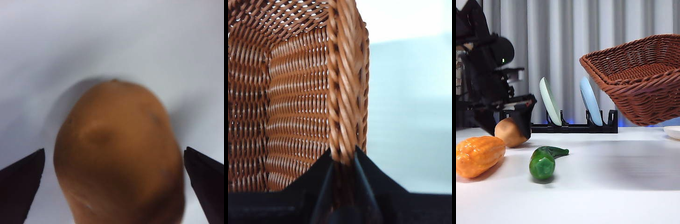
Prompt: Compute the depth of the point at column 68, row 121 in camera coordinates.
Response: approx. 131 mm

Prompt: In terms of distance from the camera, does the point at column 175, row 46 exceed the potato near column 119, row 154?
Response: yep

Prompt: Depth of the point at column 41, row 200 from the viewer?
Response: approx. 101 mm

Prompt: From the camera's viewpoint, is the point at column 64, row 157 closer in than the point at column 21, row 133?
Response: yep

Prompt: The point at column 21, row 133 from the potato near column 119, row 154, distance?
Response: approx. 88 mm

